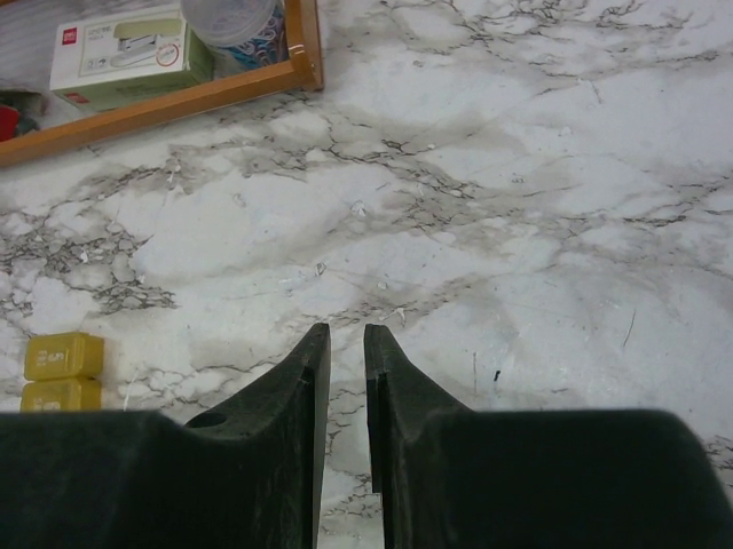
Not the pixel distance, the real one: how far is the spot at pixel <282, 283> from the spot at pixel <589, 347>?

18.1 centimetres

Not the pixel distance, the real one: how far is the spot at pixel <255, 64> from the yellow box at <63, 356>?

22.7 centimetres

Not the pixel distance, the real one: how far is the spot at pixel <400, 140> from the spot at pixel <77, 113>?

26.9 centimetres

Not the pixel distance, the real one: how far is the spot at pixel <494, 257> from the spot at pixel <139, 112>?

25.5 centimetres

